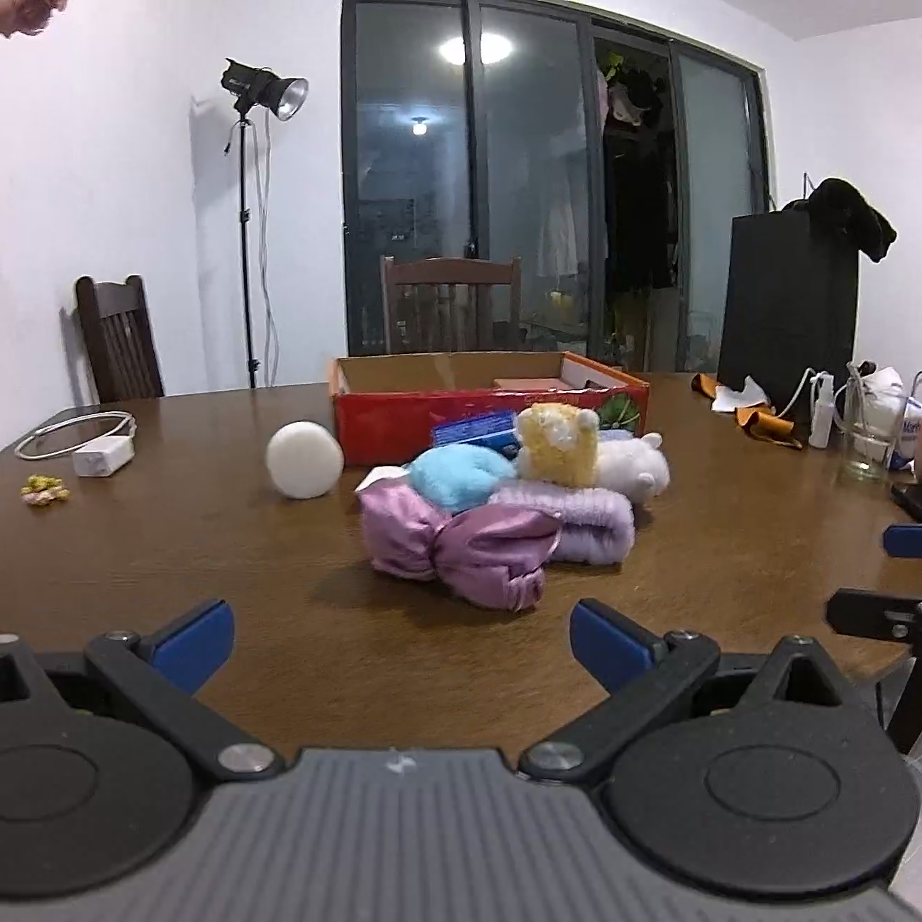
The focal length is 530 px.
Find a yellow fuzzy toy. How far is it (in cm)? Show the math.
Position in the image: (559, 444)
Edge pixels: (554, 483), (558, 403)
Span in the image = sqrt((558 - 554)**2 + (483 - 403)**2) = 80 px
True span ~ 5.4 cm
Distance from the camera = focal length * true span / span in the image = 530 * 5.4 / 80 = 35.8 cm
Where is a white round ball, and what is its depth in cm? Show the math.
Position in the image: (305, 459)
Edge pixels: (291, 423), (317, 497)
Span in the image = sqrt((317 - 291)**2 + (497 - 423)**2) = 78 px
True span ~ 6.4 cm
Distance from the camera = focal length * true span / span in the image = 530 * 6.4 / 78 = 43.5 cm
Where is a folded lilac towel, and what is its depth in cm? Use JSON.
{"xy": [584, 522], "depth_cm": 31.8}
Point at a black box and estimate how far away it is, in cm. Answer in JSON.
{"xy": [789, 306], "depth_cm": 61.0}
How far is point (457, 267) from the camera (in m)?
1.410
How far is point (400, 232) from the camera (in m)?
2.100
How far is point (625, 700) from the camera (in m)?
0.072
